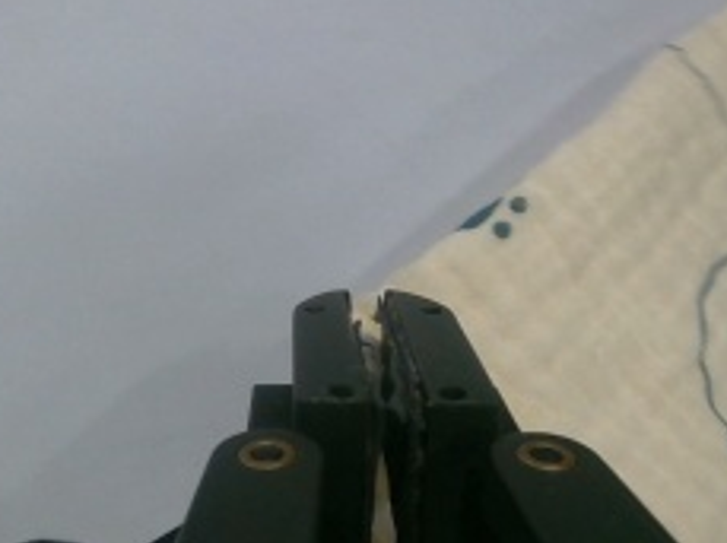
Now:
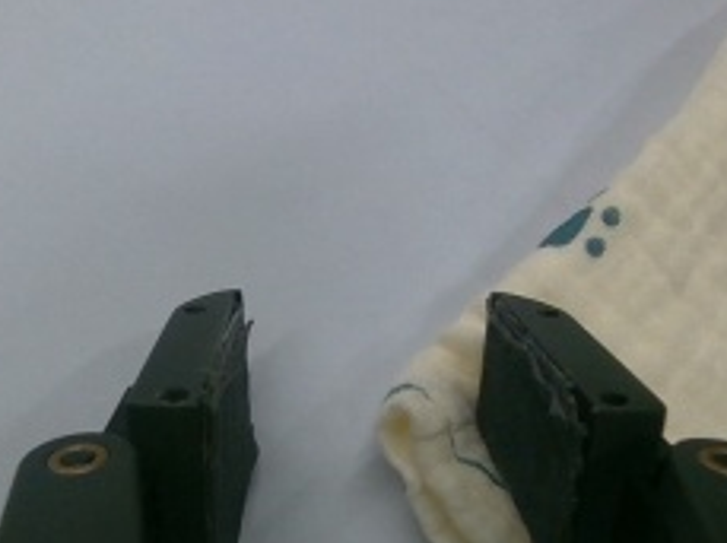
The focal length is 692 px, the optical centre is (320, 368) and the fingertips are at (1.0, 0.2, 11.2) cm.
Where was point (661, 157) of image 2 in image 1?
[571, 155]
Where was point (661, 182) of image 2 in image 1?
[569, 178]
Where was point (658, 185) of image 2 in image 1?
[566, 180]
